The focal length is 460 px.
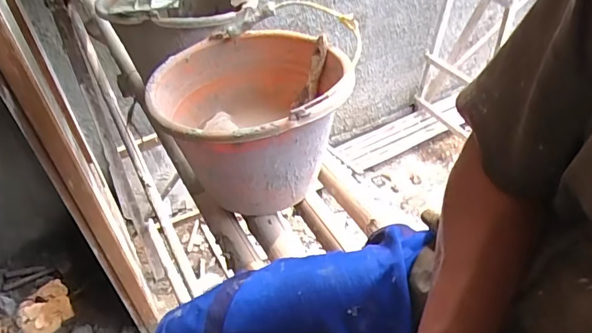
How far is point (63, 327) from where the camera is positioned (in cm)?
243.1

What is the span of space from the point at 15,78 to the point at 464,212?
1.477 metres

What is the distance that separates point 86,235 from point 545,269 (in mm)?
1819

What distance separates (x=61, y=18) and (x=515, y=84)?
1767 mm

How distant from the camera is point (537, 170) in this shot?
304mm

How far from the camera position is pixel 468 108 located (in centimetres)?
34.6

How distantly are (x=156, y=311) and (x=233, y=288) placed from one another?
211.6 cm

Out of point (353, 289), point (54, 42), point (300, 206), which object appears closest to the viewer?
point (353, 289)

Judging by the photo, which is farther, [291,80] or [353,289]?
[291,80]

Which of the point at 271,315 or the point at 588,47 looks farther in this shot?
the point at 271,315

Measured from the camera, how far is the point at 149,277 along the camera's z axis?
2.576 meters

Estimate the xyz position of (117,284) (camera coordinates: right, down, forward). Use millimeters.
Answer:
(-786, 517, 2020)

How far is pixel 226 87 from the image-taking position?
0.741 meters

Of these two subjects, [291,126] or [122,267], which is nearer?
[291,126]

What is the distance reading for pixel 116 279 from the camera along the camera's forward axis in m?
2.037

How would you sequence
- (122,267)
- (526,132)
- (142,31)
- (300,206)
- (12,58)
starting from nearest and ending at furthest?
(526,132) < (300,206) < (142,31) < (12,58) < (122,267)

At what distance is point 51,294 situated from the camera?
2558mm

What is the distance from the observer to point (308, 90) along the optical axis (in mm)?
718

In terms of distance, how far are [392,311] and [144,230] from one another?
7.234 ft

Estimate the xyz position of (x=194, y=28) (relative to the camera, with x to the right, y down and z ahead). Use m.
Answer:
(-0.171, -0.233, 0.771)

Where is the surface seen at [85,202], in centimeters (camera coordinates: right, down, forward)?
(-81.4, 14.0, 177.0)

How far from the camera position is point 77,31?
5.459ft

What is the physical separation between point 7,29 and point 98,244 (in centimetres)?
90.2
